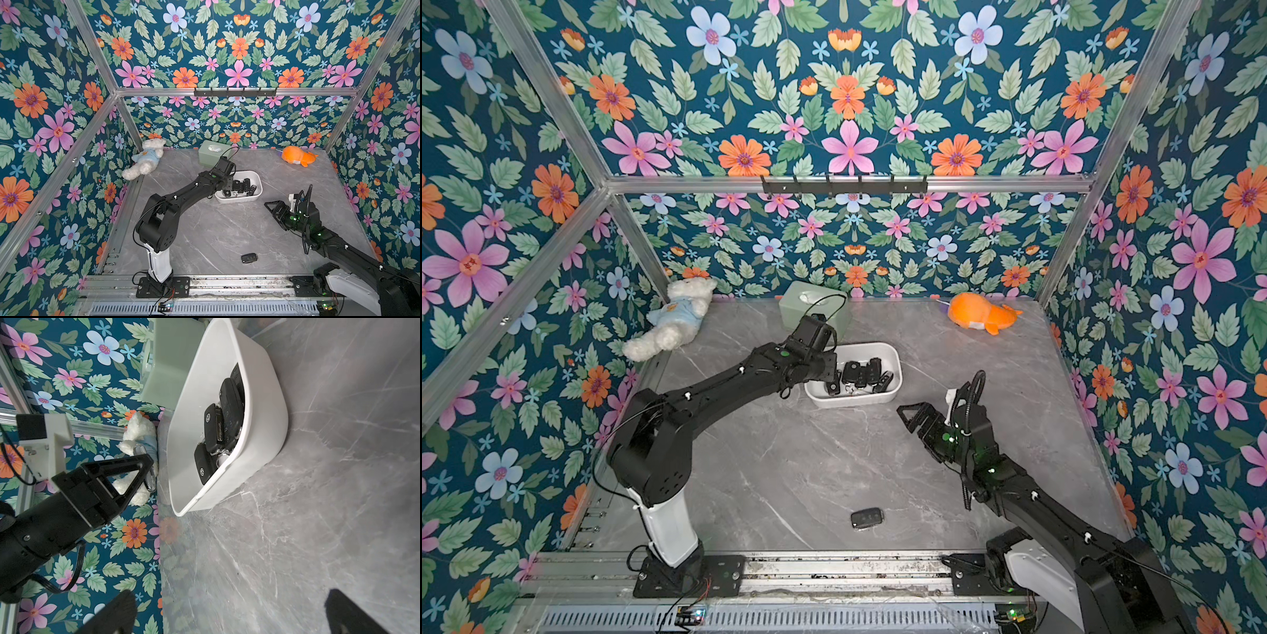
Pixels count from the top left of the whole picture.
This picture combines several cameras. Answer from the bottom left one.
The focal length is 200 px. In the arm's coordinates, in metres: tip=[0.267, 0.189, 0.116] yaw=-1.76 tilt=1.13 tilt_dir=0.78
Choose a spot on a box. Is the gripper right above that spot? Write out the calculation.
Box: pixel (263, 418)
Where the gripper would land: (351, 566)
Error right in the image ≈ -0.041 m
Error up in the image ≈ 0.112 m
Image right, in the arm's axes = (cos(yaw), sin(yaw)) = (cos(-1.76), sin(-1.76)) = (-0.188, -0.982)
Image up, in the arm's axes = (-sin(yaw), cos(yaw)) = (0.982, -0.188)
Move = error right × image right + error up × image up = -0.041 × (-0.188, -0.982) + 0.112 × (0.982, -0.188) = (0.118, 0.019) m
Goal = tip + move = (0.267, 0.189) + (0.118, 0.019) = (0.385, 0.208) m
Length of the move = √(0.118² + 0.019²) = 0.120 m
Lined up (within 0.02 m)? 0.120 ≥ 0.02, so no
